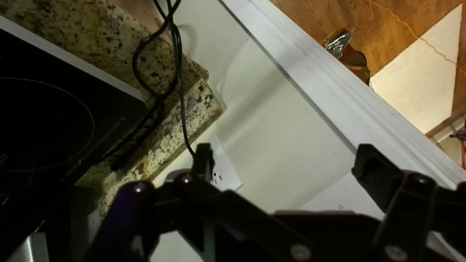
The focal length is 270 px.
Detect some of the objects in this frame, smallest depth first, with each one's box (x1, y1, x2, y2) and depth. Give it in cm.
- black induction cooktop: [0, 16, 146, 261]; 42.8 cm
- black power cord: [98, 0, 194, 171]; 57.4 cm
- brown object: [339, 45, 370, 85]; 213.8 cm

